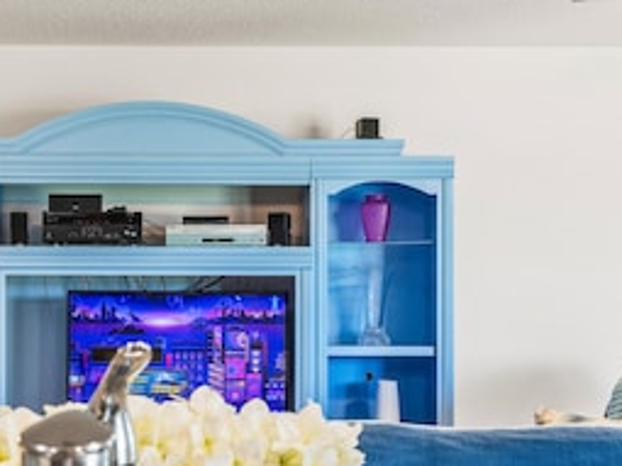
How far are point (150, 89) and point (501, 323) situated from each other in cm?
195

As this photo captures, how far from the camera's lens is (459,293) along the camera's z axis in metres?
5.40

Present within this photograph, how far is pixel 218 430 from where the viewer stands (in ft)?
3.44

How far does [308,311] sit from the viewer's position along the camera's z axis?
483 cm

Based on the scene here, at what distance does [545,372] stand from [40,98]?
2651mm

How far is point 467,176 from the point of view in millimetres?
5444

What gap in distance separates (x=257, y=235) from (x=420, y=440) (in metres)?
3.04

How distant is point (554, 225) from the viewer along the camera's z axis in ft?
18.0

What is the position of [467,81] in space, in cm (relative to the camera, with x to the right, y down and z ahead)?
(71, -70, 547)

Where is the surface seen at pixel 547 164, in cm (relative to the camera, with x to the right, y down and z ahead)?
(107, -31, 551)

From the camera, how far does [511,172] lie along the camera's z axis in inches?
215

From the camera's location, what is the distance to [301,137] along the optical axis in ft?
17.5

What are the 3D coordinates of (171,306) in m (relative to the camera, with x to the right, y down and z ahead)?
(-0.60, 0.32, 4.90)

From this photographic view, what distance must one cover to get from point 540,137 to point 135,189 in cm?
189

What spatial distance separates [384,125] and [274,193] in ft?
1.99

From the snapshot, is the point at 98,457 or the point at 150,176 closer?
the point at 98,457

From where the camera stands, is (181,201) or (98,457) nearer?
(98,457)

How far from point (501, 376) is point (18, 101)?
101 inches

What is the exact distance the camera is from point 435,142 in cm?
542

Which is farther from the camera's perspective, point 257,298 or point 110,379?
point 257,298

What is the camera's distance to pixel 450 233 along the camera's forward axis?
5.05m
